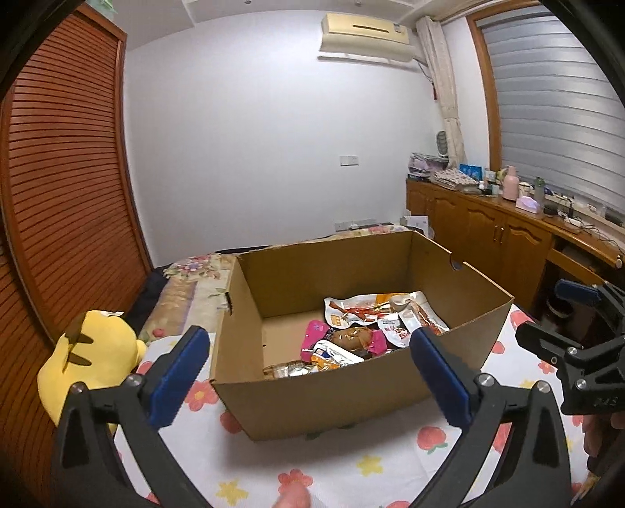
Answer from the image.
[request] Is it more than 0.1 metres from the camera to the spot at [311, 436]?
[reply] yes
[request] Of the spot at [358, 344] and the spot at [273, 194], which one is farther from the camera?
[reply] spot at [273, 194]
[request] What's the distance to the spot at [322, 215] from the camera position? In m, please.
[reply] 2.14
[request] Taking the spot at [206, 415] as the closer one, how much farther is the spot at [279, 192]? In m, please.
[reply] 1.74
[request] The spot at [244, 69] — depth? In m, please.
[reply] 1.45
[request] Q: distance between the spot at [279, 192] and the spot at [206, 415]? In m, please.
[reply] 1.90
